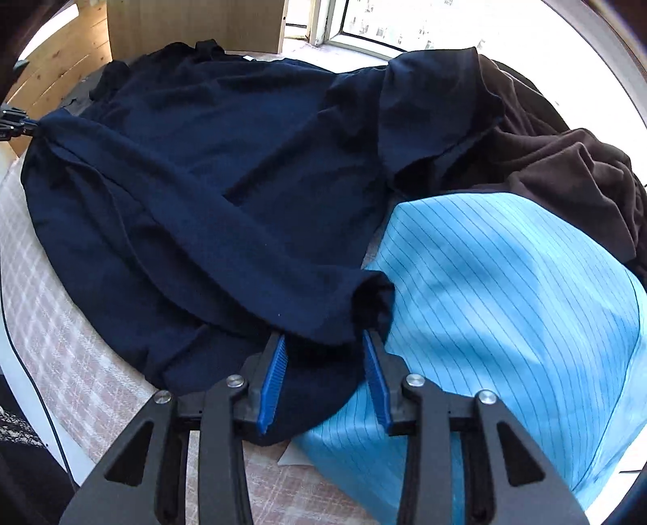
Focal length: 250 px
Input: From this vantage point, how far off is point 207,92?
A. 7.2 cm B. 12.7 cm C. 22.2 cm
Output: C. 22.2 cm
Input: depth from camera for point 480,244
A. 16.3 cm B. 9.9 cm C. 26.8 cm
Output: B. 9.9 cm
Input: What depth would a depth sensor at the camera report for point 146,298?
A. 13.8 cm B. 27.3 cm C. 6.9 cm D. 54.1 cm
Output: A. 13.8 cm
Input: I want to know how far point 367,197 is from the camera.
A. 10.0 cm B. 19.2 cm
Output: B. 19.2 cm
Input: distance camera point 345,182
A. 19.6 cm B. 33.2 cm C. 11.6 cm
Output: A. 19.6 cm
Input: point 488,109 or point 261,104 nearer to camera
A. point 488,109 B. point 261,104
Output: A. point 488,109
